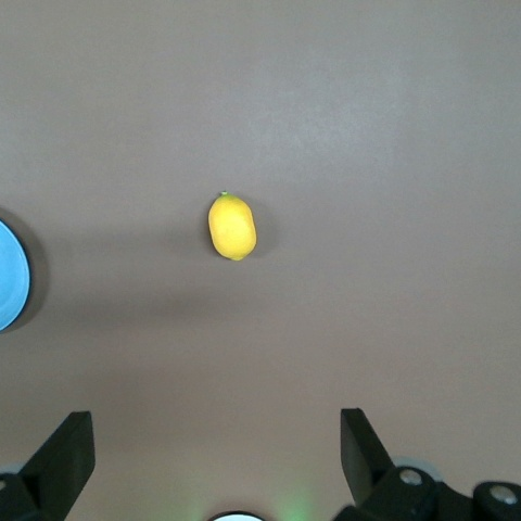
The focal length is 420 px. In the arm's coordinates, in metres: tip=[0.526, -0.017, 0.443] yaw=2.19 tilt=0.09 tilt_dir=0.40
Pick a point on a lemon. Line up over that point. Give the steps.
Lemon: pixel (232, 227)
Going straight down, the gripper lands at: (240, 247)
Offset right in the picture ~ -0.009 m
Offset up in the picture ~ 0.027 m
Picture right, in the arm's axes = (cos(yaw), sin(yaw)) = (cos(2.19), sin(2.19)) = (-0.580, 0.814)
Picture up, in the arm's axes = (-sin(yaw), cos(yaw)) = (-0.814, -0.580)
Move = offset right * picture right + offset up * picture up = -0.009 * (-0.580, 0.814) + 0.027 * (-0.814, -0.580) = (-0.017, -0.023) m
Target = tip + move = (0.526, -0.017) + (-0.017, -0.023) = (0.509, -0.040) m
Length of the move = sqrt((-0.017)**2 + (-0.023)**2) = 0.029 m
Already lined up (within 0.02 m)? 0.029 >= 0.02, so no
